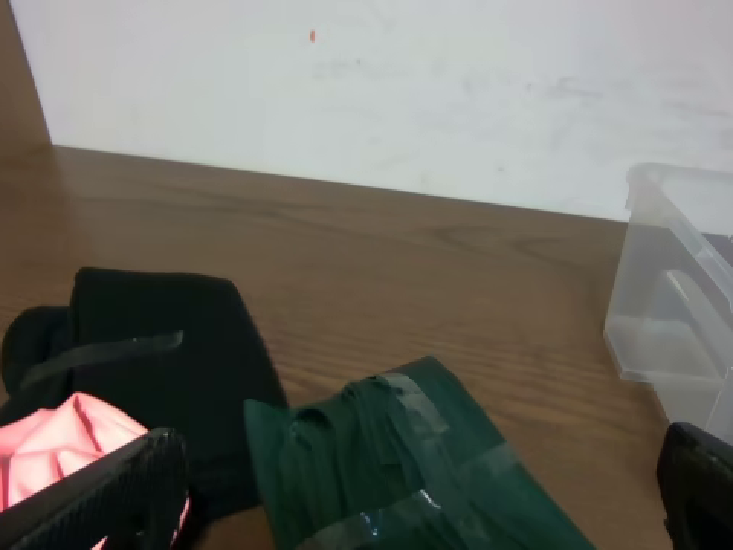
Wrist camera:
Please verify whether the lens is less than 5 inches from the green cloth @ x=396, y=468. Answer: no
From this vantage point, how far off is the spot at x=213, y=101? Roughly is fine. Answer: I'd estimate 24 inches.
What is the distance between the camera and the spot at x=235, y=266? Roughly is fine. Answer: Roughly 18 inches.
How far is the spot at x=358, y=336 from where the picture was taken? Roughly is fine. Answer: Roughly 15 inches from the viewpoint.
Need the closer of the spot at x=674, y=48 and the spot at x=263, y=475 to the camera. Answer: It looks like the spot at x=263, y=475 is nearer.
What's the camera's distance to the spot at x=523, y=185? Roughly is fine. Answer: Around 23 inches.
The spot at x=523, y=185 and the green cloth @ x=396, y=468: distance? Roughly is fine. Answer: I'd say 17 inches.
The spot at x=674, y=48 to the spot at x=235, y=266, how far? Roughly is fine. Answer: Straight line: 19 inches.
